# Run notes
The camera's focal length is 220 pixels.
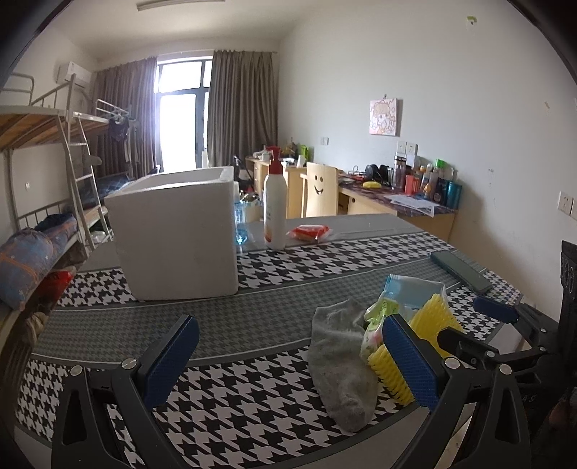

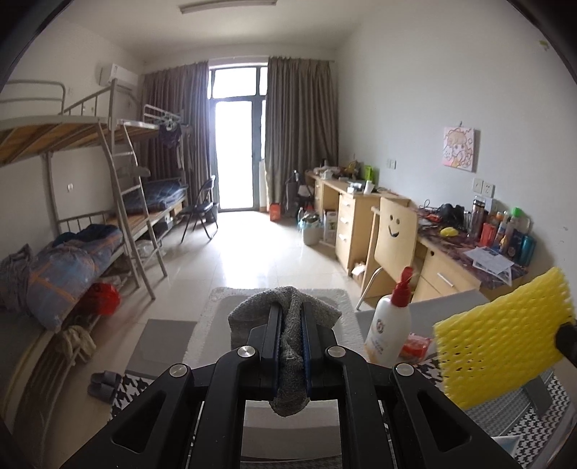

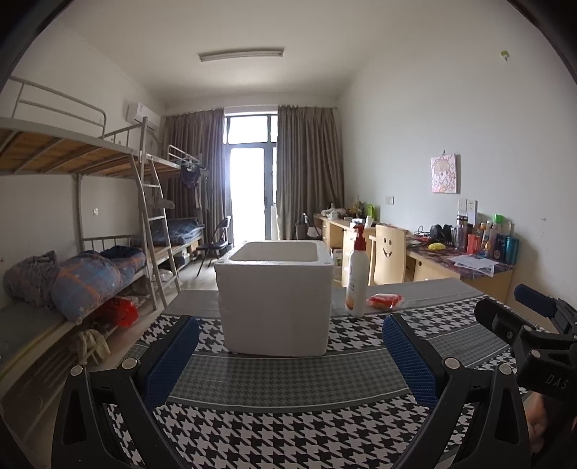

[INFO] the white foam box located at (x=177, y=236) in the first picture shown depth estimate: 24 cm
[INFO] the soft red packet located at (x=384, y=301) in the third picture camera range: 48 cm
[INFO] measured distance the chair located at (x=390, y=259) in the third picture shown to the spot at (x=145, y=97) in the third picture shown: 417 cm
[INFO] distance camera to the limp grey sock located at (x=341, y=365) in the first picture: 20 cm
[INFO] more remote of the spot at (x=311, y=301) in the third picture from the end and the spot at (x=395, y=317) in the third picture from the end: The spot at (x=311, y=301) in the third picture from the end
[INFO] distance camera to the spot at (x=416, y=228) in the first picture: 60 cm
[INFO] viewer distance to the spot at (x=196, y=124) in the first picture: 305 cm
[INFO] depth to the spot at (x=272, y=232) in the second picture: 290 cm
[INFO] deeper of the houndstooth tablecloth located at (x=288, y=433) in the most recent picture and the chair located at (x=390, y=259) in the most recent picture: The chair
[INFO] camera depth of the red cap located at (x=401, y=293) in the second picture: 26 cm
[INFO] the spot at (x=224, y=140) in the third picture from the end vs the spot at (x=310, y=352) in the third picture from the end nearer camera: The spot at (x=310, y=352) in the third picture from the end
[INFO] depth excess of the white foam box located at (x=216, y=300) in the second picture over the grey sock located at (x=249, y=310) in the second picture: 13 cm
